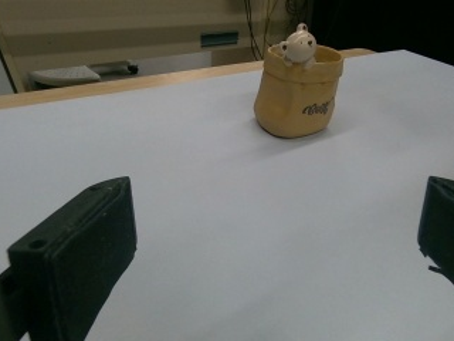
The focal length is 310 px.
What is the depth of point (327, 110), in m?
0.314
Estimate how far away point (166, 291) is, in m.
0.174
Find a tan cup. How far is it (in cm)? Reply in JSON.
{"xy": [294, 107], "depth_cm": 29.7}
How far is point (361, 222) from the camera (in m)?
0.228
